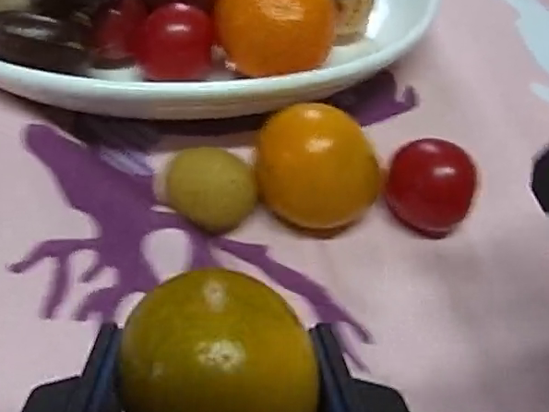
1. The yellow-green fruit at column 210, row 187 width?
0.029 m
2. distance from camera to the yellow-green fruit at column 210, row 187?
0.165 m
